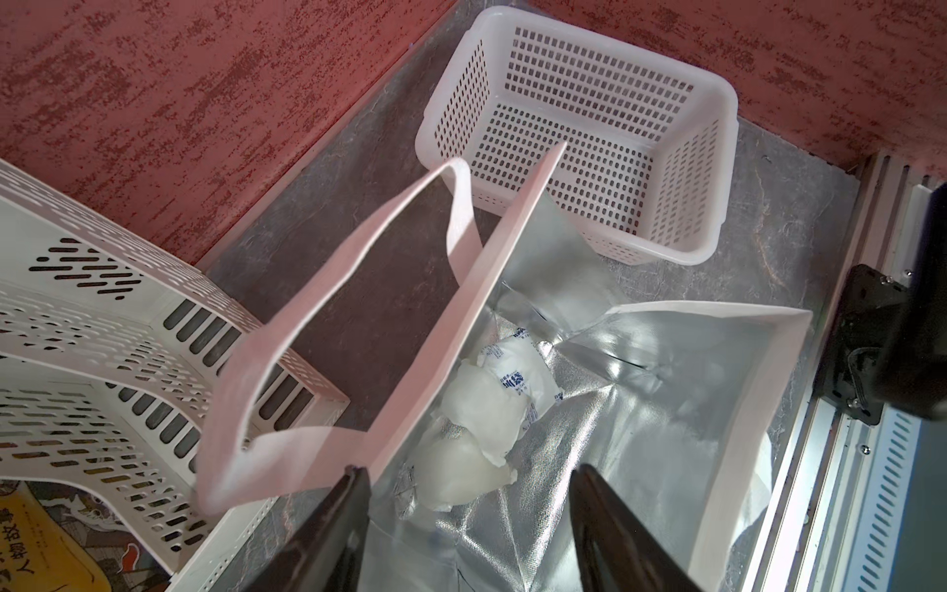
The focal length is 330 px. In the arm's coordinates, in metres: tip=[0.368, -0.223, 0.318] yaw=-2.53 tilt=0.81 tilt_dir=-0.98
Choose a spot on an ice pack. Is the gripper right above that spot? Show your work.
Ice pack: at (492, 400)
Going straight down, the gripper lands at: (464, 437)
Error right in the picture ≈ 0.030 m
Error up in the picture ≈ 0.034 m
Picture right, in the arm's axes = (cos(yaw), sin(yaw)) = (cos(-2.53), sin(-2.53)) = (-0.819, -0.574)
Picture up, in the arm's axes = (-sin(yaw), cos(yaw)) = (0.574, -0.819)
Move = error right · picture right + error up · picture up = 0.030 · (-0.819, -0.574) + 0.034 · (0.574, -0.819) = (-0.005, -0.045) m
Goal = tip + move = (0.368, -0.223) + (-0.005, -0.045) = (0.363, -0.268) m
Length of the move = √((-0.005)² + (-0.045)²) = 0.045 m
Lined up (within 0.02 m)? 0.045 ≥ 0.02, so no
